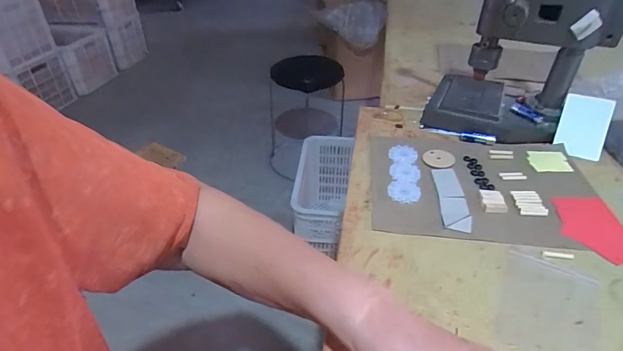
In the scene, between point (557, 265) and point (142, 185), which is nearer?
point (142, 185)

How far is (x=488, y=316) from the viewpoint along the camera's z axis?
1.098 ft

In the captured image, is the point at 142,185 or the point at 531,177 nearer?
the point at 142,185

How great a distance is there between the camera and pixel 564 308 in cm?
34.0

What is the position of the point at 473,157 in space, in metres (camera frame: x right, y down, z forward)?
(0.228, -0.025, 0.529)

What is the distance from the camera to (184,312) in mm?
1193

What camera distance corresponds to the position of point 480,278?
369 millimetres

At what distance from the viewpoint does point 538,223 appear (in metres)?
0.428

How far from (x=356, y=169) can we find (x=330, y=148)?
921mm

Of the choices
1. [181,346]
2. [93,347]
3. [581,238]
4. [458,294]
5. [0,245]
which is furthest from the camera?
[181,346]

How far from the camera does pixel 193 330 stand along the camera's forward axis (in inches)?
43.97

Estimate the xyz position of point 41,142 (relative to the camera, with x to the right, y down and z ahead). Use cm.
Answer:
(-16.6, -2.0, 23.1)

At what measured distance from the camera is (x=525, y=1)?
506mm

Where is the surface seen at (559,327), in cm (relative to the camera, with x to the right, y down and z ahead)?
(21.5, 13.2, 32.6)

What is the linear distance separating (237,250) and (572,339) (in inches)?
11.56

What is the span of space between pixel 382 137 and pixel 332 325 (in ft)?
1.227

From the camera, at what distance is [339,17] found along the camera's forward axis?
193.8cm

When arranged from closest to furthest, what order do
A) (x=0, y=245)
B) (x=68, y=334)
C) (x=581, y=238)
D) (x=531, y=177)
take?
(x=0, y=245), (x=68, y=334), (x=581, y=238), (x=531, y=177)

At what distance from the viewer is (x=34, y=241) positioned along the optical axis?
0.222 m

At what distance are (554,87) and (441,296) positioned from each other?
40.2 centimetres

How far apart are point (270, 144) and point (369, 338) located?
1.782 m

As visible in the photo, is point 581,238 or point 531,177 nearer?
point 581,238

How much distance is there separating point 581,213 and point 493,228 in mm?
114
